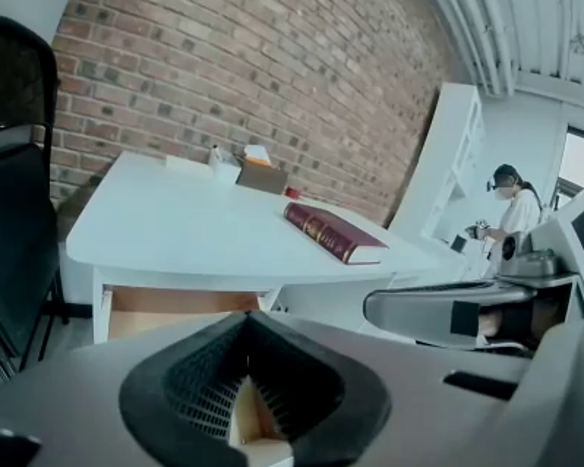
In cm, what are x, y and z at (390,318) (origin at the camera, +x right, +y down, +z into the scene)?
(6.3, 5.5, 13.9)

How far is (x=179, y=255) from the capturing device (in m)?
0.243

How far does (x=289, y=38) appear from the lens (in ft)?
2.220

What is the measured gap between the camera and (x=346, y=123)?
1053mm

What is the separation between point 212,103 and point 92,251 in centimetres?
68.5

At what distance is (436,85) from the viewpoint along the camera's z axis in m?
1.422

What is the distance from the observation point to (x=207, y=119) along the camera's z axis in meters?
0.669

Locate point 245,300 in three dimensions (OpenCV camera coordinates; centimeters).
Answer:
(-9.5, 14.4, 45.8)

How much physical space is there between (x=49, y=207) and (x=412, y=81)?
6.429 feet

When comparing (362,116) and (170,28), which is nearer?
(170,28)

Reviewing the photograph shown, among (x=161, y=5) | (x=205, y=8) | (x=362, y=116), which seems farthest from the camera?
(x=362, y=116)

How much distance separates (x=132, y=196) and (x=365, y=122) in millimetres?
1202

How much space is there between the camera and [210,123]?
2.242 ft

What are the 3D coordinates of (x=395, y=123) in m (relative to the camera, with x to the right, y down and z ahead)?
(0.697, -0.679, 1.294)

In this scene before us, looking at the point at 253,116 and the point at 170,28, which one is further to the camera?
the point at 253,116

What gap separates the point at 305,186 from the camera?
1091 millimetres

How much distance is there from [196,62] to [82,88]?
1.260 ft

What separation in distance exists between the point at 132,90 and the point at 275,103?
0.539 metres

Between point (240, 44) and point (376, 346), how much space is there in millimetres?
896

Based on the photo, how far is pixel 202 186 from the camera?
1.777ft

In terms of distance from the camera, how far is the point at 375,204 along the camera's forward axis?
1.544 metres

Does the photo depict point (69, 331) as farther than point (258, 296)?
Yes

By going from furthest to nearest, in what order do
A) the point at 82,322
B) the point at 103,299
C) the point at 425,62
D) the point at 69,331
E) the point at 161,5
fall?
the point at 425,62
the point at 82,322
the point at 69,331
the point at 161,5
the point at 103,299
